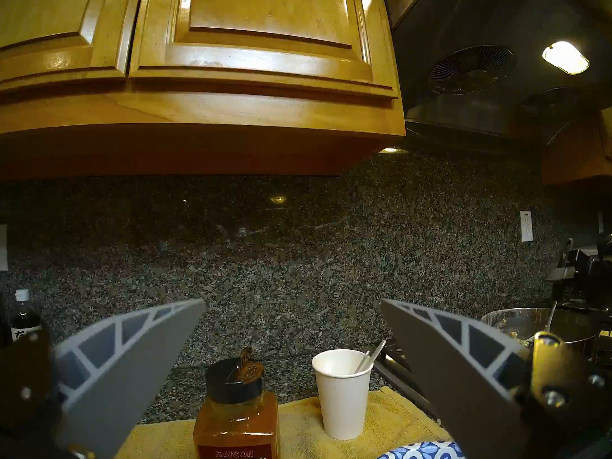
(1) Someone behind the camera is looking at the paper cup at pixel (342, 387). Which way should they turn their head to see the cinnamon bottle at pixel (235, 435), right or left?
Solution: Left.
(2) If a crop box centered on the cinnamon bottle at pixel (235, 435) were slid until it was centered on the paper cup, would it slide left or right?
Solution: Right.
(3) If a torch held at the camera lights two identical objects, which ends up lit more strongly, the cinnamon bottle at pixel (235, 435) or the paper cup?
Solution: The cinnamon bottle.
